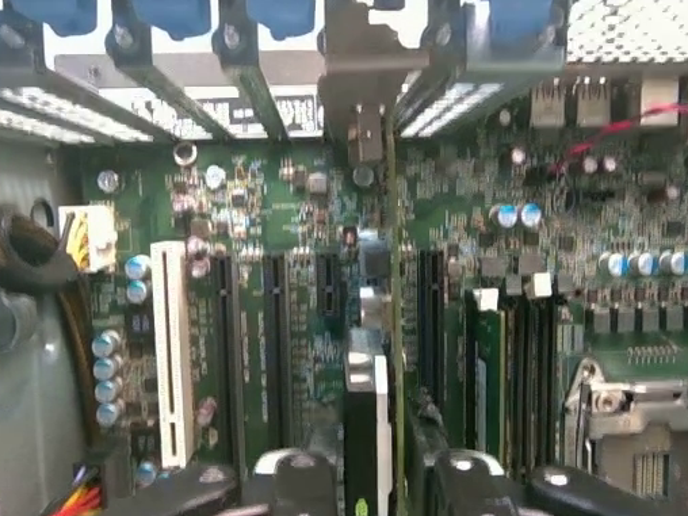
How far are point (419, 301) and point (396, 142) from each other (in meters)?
0.064

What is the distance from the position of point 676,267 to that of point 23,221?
24.2 cm

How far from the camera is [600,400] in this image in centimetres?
21.8

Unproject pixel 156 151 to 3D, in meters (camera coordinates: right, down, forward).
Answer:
(-0.074, -0.042, 0.209)

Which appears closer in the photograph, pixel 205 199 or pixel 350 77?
pixel 350 77

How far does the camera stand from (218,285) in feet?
0.686

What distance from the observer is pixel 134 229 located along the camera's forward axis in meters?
0.211

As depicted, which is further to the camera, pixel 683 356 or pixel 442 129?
pixel 683 356

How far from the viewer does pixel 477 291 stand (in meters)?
0.202

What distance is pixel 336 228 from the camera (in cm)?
21.4

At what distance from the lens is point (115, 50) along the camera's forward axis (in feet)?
0.330

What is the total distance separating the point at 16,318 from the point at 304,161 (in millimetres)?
114

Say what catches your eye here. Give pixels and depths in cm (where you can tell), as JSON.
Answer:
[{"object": "empty processor socket", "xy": [653, 432], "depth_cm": 22.3}, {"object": "gpu", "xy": [371, 386]}]

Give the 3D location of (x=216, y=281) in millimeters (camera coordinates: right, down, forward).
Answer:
(-50, 9, 209)

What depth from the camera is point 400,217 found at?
0.215 m

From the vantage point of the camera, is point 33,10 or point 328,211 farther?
point 328,211

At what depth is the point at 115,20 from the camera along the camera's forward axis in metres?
0.099
